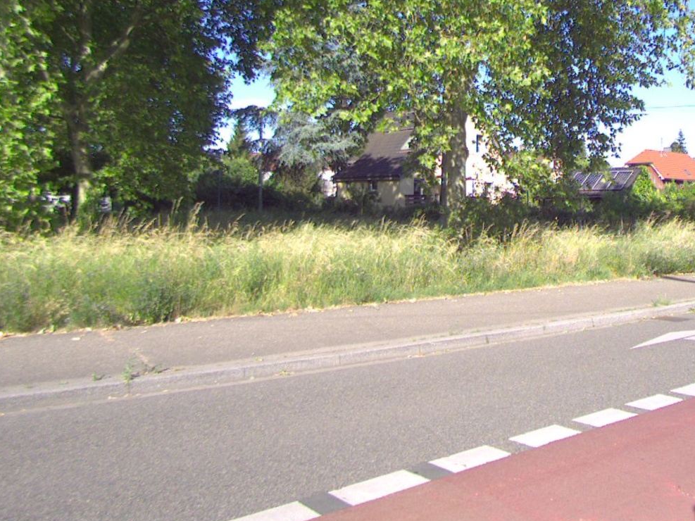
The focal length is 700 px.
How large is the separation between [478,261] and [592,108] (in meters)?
7.34

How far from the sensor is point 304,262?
439 inches

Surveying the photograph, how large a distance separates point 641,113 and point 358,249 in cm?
932

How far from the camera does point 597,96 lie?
54.7 feet

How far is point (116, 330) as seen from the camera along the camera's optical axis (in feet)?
27.2

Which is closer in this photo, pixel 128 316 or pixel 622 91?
pixel 128 316

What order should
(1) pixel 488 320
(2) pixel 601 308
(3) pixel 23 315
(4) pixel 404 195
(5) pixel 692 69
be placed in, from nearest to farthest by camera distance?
(3) pixel 23 315 < (1) pixel 488 320 < (2) pixel 601 308 < (5) pixel 692 69 < (4) pixel 404 195

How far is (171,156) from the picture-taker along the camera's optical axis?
19919 mm

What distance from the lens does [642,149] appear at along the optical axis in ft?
239

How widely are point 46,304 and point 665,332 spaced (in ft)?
24.0

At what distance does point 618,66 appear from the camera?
14.5 metres

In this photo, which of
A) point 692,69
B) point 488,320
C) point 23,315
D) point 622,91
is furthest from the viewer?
point 622,91

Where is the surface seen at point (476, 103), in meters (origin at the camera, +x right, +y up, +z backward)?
(2.21, 2.59, -11.66)

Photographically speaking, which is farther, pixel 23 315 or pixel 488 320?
pixel 488 320

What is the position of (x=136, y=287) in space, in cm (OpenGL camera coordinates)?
(-251, -30, -899)

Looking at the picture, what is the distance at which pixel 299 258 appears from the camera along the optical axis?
10381mm

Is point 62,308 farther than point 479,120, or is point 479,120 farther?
point 479,120

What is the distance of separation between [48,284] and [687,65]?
13.8 m

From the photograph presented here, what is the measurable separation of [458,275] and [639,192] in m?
29.0

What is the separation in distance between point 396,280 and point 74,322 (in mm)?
4422

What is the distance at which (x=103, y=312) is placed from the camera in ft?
27.9

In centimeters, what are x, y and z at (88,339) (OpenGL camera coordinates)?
(-264, -76, -781)

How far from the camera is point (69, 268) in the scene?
9057 millimetres
